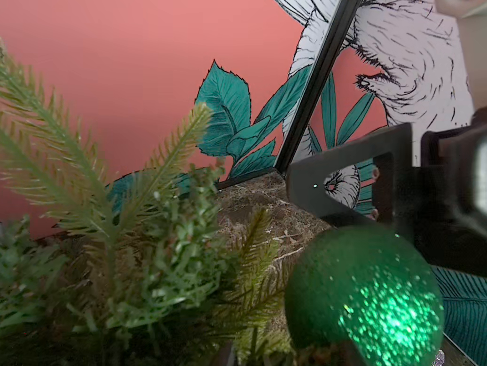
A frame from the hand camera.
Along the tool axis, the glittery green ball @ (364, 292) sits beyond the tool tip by 0.9 cm.
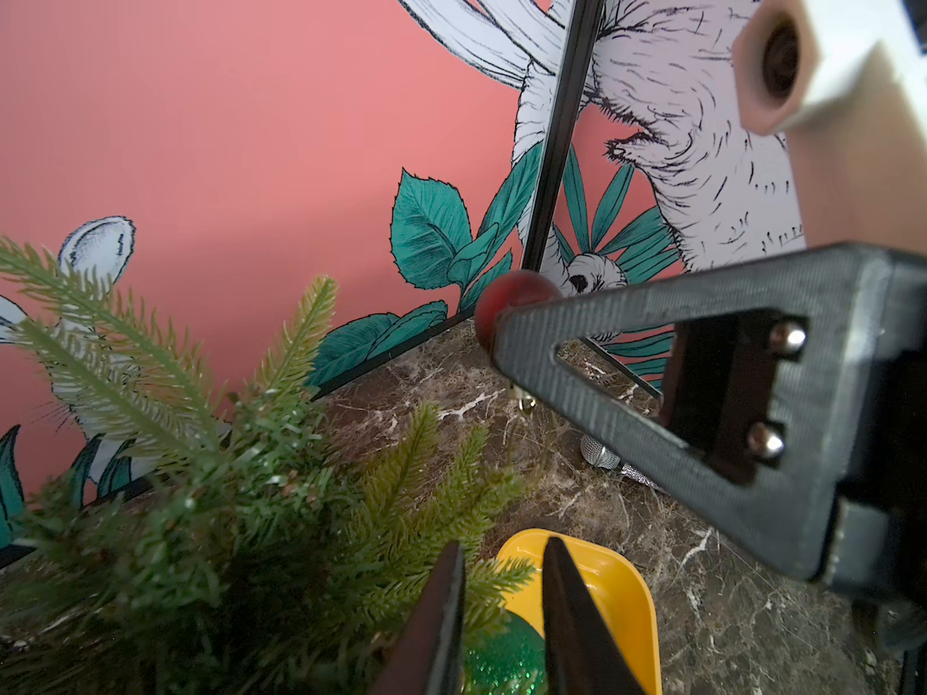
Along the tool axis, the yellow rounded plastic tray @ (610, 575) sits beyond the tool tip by 20.6 cm.
